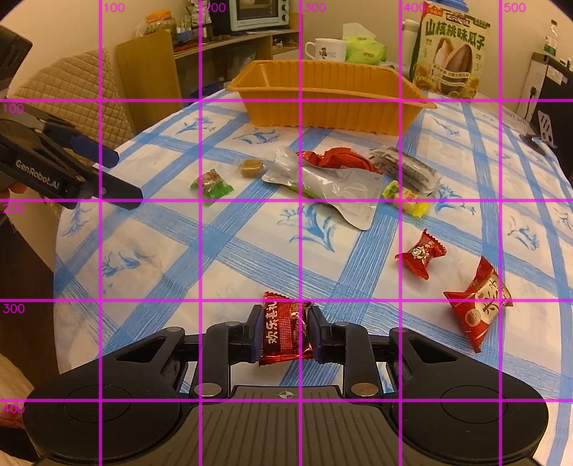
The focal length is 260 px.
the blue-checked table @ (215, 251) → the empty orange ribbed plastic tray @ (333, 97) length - 9 inches
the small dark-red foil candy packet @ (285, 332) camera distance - 5 inches
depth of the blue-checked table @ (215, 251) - 8 inches
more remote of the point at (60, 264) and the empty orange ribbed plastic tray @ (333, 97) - The empty orange ribbed plastic tray @ (333, 97)
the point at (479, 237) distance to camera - 8 inches
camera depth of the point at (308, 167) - 9 inches
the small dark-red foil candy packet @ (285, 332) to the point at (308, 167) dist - 6 inches
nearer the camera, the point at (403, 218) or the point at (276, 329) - The point at (276, 329)
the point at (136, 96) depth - 34 inches
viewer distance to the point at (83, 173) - 5 inches
